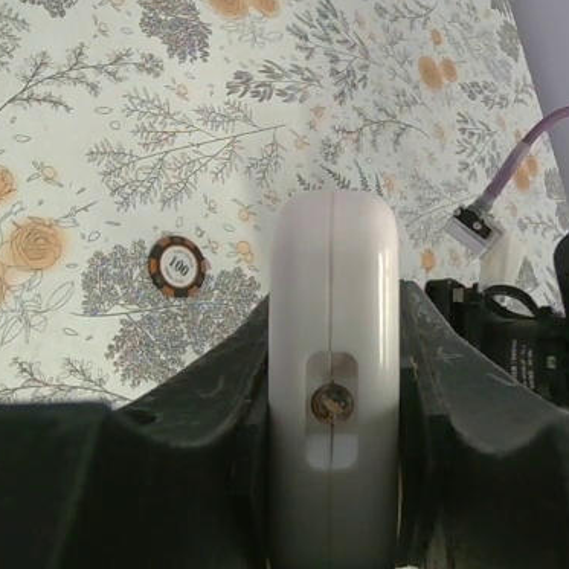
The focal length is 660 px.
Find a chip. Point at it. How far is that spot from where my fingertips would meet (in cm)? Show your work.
Where the fingertips would meet: pixel (351, 294), depth ≈ 14.9 cm
Chip: pixel (176, 261), depth ≈ 41.7 cm
Ahead = object depth - fingertip depth = 41.7 - 14.9 = 26.8 cm
Right of the fingertips ≈ -11.6 cm
Down from the fingertips ≈ 1.3 cm
Straight-line distance = √(ahead² + right² + down²) = √(26.8² + (-11.6)² + 1.3²) = 29.2 cm
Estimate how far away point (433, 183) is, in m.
0.653
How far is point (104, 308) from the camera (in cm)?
37.7
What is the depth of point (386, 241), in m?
0.084
